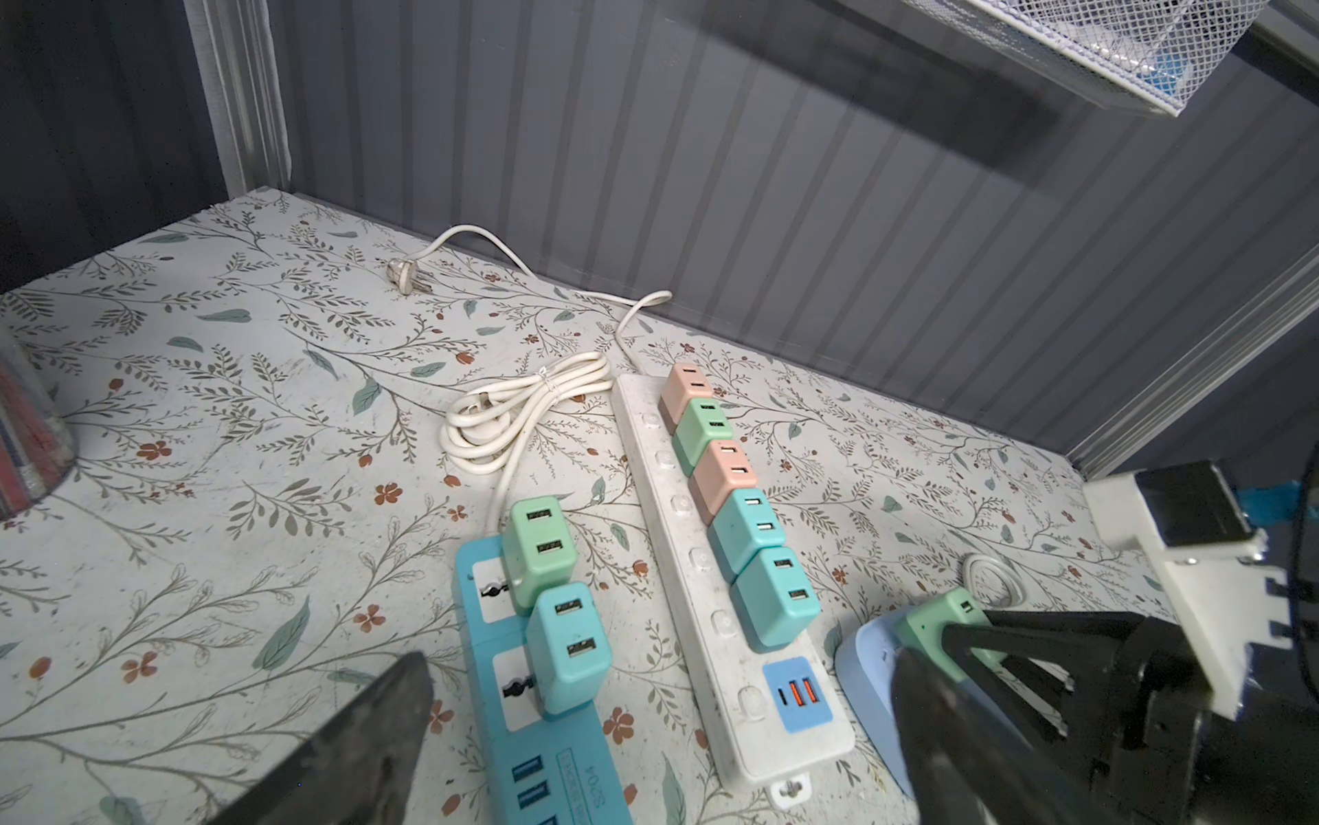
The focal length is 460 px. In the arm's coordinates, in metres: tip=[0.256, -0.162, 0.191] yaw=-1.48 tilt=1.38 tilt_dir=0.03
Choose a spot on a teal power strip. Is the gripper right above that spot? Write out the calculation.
Teal power strip: pixel (551, 775)
Where the gripper would land: below the picture
Error right in the picture ≈ 0.003 m
Error up in the picture ≈ 0.025 m
Picture right, in the arm's axes = (cos(yaw), sin(yaw)) = (cos(-1.48), sin(-1.48)) = (0.091, -0.996)
Picture up, in the arm's axes = (-sin(yaw), cos(yaw)) = (0.996, 0.091)
Move = error right × picture right + error up × picture up = 0.003 × (0.091, -0.996) + 0.025 × (0.996, 0.091) = (0.025, -0.001) m
Goal = tip + move = (0.256, -0.162) + (0.025, -0.001) = (0.281, -0.163) m
Distance to move = √(0.025² + (-0.001)²) = 0.025 m
Lined up (within 0.02 m)? 0.025 ≥ 0.02, so no
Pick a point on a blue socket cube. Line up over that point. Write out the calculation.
Blue socket cube: pixel (570, 651)
Where the gripper would land: below the picture
Error right in the picture ≈ -0.002 m
Error up in the picture ≈ 0.055 m
Picture right, in the arm's axes = (cos(yaw), sin(yaw)) = (cos(-1.48), sin(-1.48)) = (0.091, -0.996)
Picture up, in the arm's axes = (-sin(yaw), cos(yaw)) = (0.996, 0.091)
Move = error right × picture right + error up × picture up = -0.002 × (0.091, -0.996) + 0.055 × (0.996, 0.091) = (0.055, 0.007) m
Goal = tip + move = (0.256, -0.162) + (0.055, 0.007) = (0.311, -0.155) m
Distance to move = √(0.055² + 0.007²) = 0.055 m
Lined up before moving (within 0.02 m)? 0.055 ≥ 0.02, so no
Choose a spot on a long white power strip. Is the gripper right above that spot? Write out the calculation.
Long white power strip: pixel (767, 757)
Where the gripper would land: below the picture
Error right in the picture ≈ 0.112 m
Error up in the picture ≈ 0.041 m
Picture right, in the arm's axes = (cos(yaw), sin(yaw)) = (cos(-1.48), sin(-1.48)) = (0.091, -0.996)
Picture up, in the arm's axes = (-sin(yaw), cos(yaw)) = (0.996, 0.091)
Move = error right × picture right + error up × picture up = 0.112 × (0.091, -0.996) + 0.041 × (0.996, 0.091) = (0.051, -0.108) m
Goal = tip + move = (0.256, -0.162) + (0.051, -0.108) = (0.307, -0.270) m
Distance to move = √(0.051² + (-0.108)²) = 0.119 m
Lined up (within 0.02 m)? 0.119 ≥ 0.02, so no
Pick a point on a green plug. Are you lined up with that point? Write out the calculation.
Green plug: pixel (538, 545)
Where the gripper would land: below the picture
Error right in the picture ≈ -0.025 m
Error up in the picture ≈ 0.100 m
Picture right, in the arm's axes = (cos(yaw), sin(yaw)) = (cos(-1.48), sin(-1.48)) = (0.091, -0.996)
Picture up, in the arm's axes = (-sin(yaw), cos(yaw)) = (0.996, 0.091)
Move = error right × picture right + error up × picture up = -0.025 × (0.091, -0.996) + 0.100 × (0.996, 0.091) = (0.097, 0.034) m
Goal = tip + move = (0.256, -0.162) + (0.097, 0.034) = (0.353, -0.128) m
Distance to move = √(0.097² + 0.034²) = 0.103 m
Lined up (within 0.02 m)? 0.103 ≥ 0.02, so no
